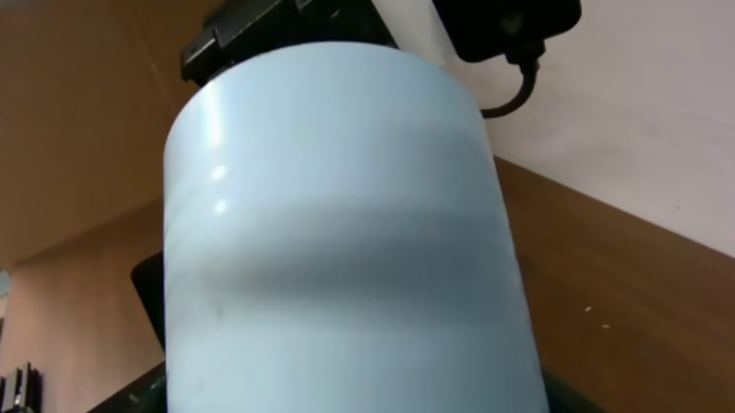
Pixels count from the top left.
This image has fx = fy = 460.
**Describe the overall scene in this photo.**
A smooth, pale object fills the middle of the view, very close to the camera. Black equipment with a cable shows behind it at the top. Brown wood-look surfaces and a plain pale wall make up the background.

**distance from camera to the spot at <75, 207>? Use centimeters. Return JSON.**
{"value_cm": 85.3}

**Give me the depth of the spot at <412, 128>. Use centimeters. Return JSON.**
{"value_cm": 8.1}

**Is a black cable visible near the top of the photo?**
Yes, a curved black one.

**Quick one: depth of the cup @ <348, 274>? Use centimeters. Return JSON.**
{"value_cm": 6.9}

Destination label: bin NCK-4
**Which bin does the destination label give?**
Bin NCK-4

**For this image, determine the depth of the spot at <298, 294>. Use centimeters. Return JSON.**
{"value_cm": 6.8}

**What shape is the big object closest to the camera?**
It is roughly cylindrical, with a rounded end and sides that widen slightly toward the bottom of the photo.

